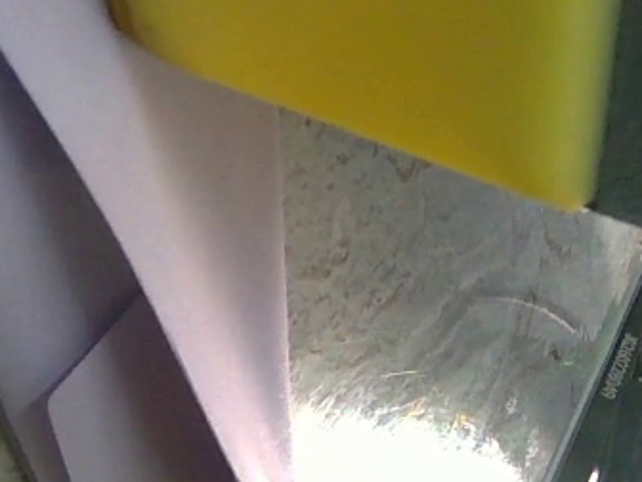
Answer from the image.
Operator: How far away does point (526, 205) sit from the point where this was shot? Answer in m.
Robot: The distance between the lens and point (526, 205) is 0.185 meters.
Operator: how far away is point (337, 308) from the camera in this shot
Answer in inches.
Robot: In camera coordinates, point (337, 308) has a depth of 4.3 inches.
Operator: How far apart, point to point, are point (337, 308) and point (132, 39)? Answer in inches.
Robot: The Euclidean distance from point (337, 308) to point (132, 39) measures 2.2 inches.
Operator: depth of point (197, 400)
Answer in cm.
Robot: From the viewpoint of this photo, point (197, 400) is 7.8 centimeters away.
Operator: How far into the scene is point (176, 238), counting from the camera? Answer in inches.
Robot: The range from the camera to point (176, 238) is 2.9 inches.
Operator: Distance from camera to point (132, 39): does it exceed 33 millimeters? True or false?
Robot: true
